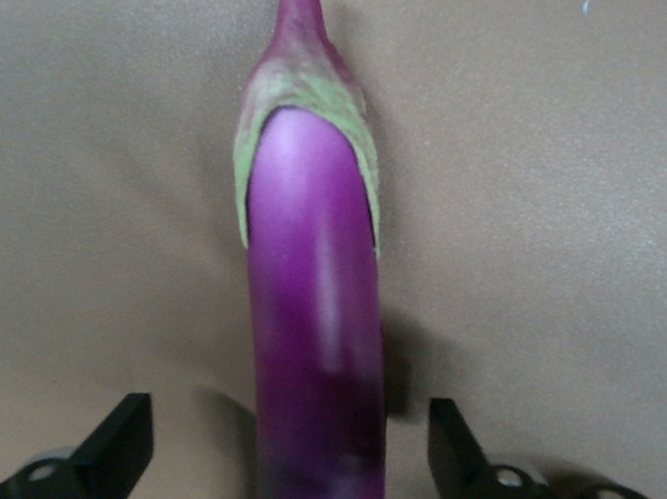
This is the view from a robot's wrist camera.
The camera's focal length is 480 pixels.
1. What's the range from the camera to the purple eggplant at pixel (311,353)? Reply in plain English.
From the look of it, the purple eggplant at pixel (311,353) is 11.9 centimeters from the camera.
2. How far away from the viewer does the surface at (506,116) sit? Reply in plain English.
In camera coordinates, the surface at (506,116) has a depth of 13.6 centimeters.
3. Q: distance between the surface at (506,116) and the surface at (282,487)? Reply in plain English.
The straight-line distance between the surface at (506,116) and the surface at (282,487) is 11.9 centimeters.
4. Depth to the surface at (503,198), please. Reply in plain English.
The surface at (503,198) lies at roughly 14.1 centimeters from the camera.
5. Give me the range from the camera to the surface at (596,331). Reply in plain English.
In camera coordinates, the surface at (596,331) has a depth of 14.8 centimeters.
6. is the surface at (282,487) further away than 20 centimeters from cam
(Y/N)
N.
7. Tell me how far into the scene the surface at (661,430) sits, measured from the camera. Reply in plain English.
The surface at (661,430) sits 15.3 centimeters from the camera.
